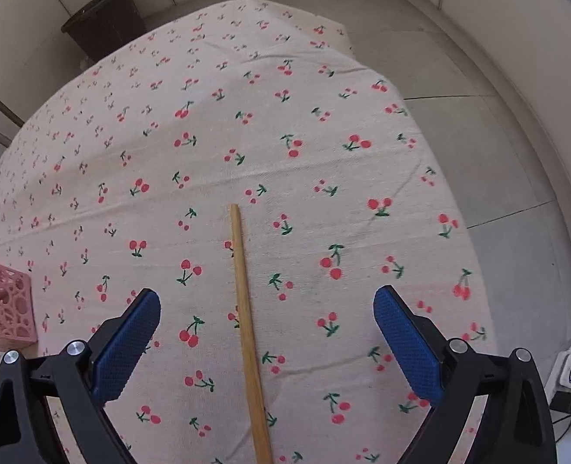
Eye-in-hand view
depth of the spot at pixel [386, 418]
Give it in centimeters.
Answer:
about 10.7 centimeters
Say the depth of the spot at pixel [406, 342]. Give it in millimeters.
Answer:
about 84 millimeters
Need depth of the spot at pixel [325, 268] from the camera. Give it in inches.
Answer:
about 5.4 inches
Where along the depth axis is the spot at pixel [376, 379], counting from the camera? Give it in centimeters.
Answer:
about 11.5 centimeters
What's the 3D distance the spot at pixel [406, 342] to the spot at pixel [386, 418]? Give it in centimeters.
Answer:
about 6.2 centimeters
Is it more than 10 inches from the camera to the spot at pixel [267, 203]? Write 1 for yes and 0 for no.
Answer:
0
